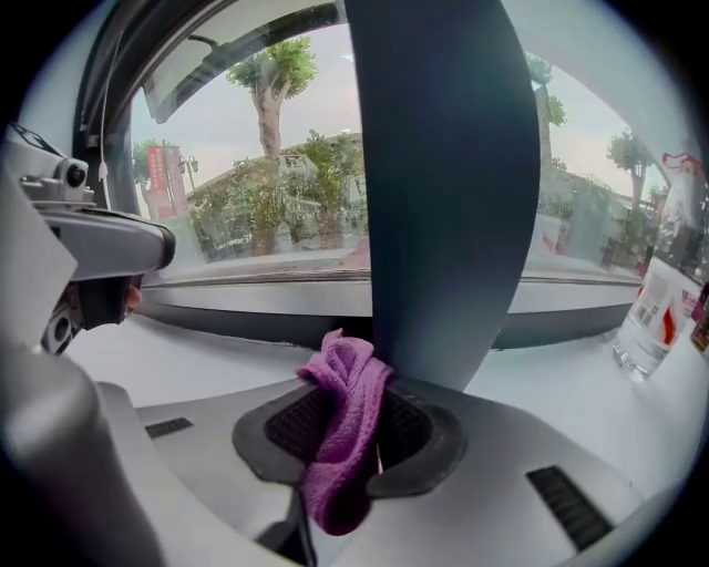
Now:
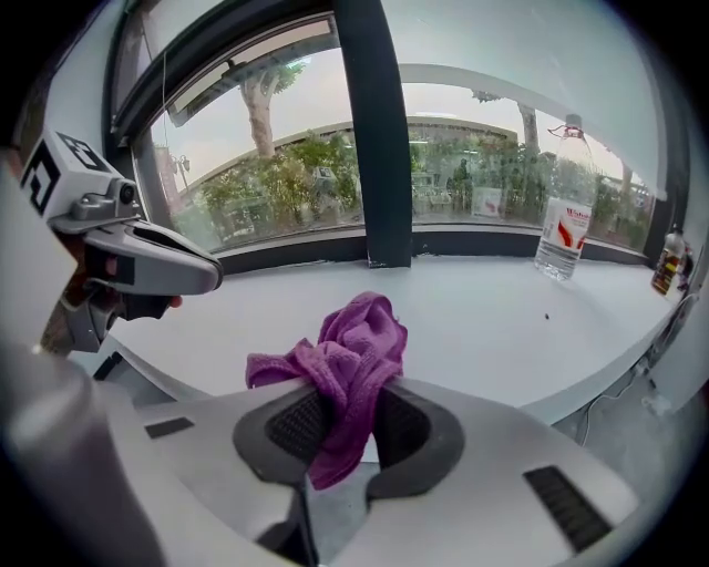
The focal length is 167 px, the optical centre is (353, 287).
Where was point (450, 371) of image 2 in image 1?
out of view
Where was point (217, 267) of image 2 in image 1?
moved
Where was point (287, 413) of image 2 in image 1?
on the gripper
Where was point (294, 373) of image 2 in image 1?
on the gripper
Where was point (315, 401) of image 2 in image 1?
on the gripper
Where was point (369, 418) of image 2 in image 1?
on the gripper
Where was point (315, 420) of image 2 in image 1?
on the gripper
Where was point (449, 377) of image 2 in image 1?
out of view
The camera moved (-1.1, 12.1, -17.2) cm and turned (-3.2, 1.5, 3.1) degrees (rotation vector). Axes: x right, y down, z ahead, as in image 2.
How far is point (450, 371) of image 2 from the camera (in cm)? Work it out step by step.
Same point in image 1: out of view, so can't triangulate
Depth by eye ≈ 13.8 cm
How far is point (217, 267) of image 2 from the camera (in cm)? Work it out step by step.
Same point in image 1: it moved, so can't triangulate
Depth by eye ≈ 10.7 cm
